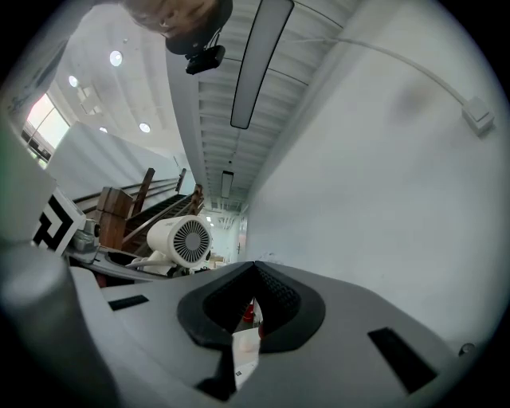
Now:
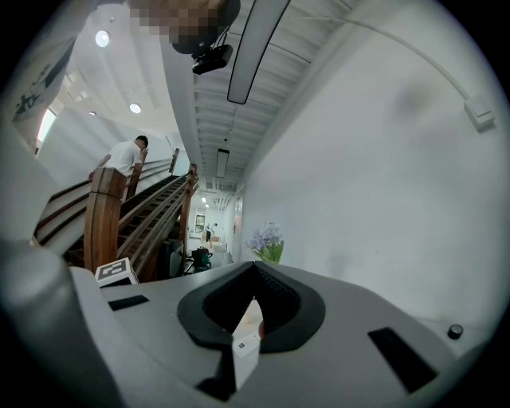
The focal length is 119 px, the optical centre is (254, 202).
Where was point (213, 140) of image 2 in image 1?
[218, 162]
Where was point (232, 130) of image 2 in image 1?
[236, 153]
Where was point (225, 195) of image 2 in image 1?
[229, 215]
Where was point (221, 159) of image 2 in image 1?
[226, 181]
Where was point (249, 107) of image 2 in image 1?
[251, 131]
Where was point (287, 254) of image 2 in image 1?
hidden
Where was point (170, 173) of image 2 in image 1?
[177, 192]
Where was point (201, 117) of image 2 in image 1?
[206, 140]
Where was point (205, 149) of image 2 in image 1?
[210, 170]
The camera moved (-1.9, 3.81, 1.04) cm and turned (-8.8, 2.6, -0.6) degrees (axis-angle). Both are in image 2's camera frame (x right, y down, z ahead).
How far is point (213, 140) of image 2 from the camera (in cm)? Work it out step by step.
Same point in image 1: (218, 162)
Lens distortion: too large to triangulate
Depth ≈ 205.1 cm
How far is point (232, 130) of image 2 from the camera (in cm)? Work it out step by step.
Same point in image 1: (236, 153)
Lens distortion: too large to triangulate
Depth ≈ 179.8 cm
